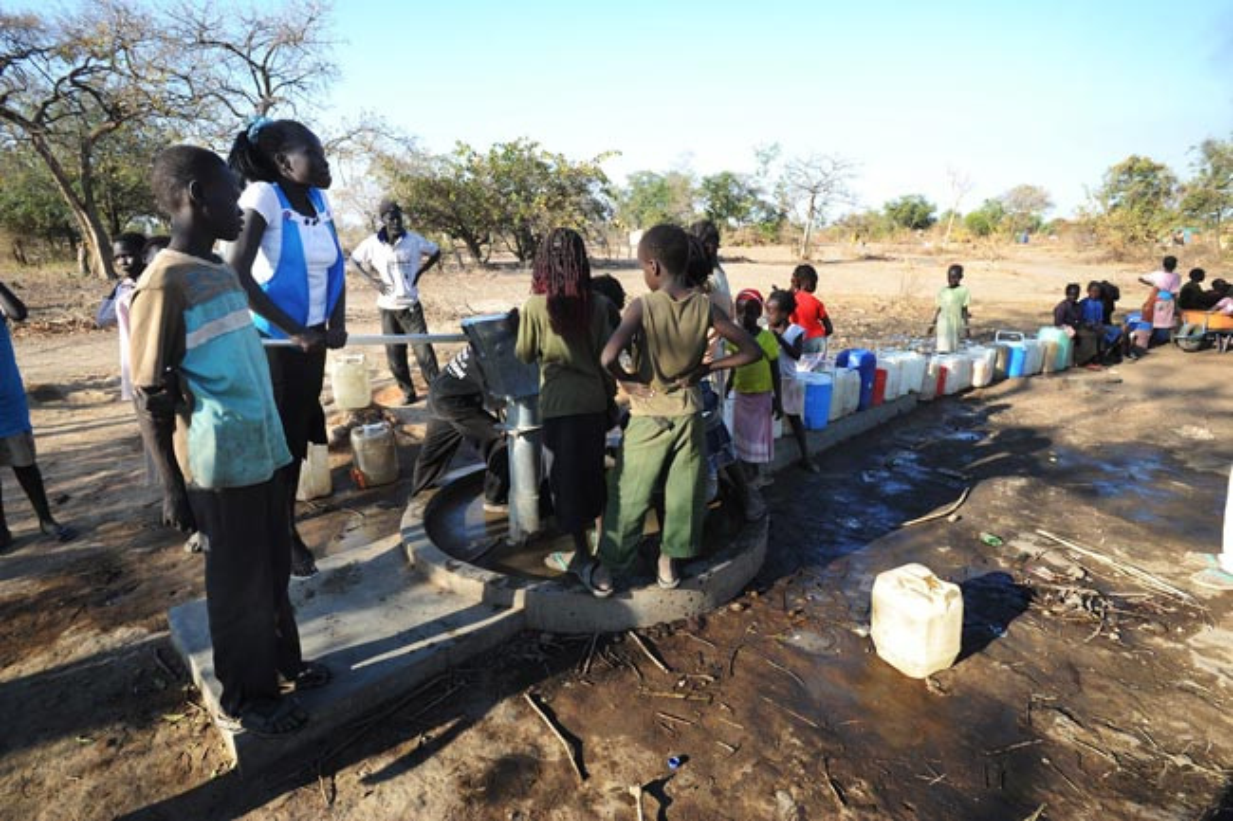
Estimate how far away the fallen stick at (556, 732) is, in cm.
255.5
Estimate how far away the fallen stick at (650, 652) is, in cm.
307.0
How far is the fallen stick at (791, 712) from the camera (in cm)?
270.7
